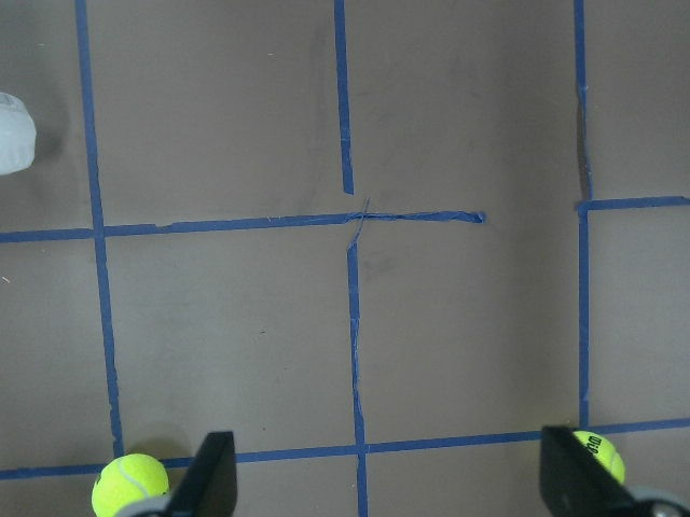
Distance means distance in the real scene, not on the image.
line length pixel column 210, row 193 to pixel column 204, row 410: 0.218 meters
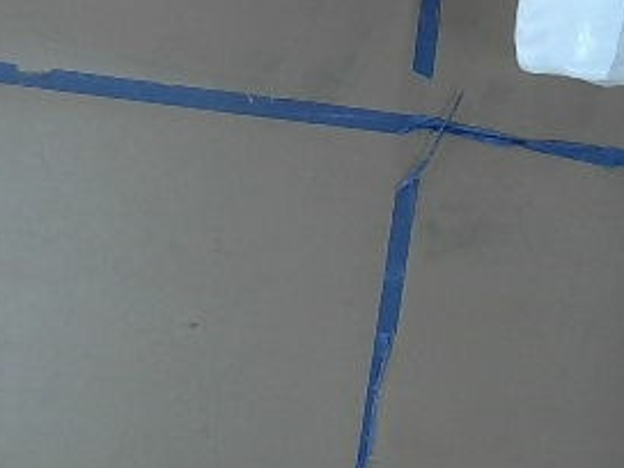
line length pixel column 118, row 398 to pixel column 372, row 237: 0.146 meters
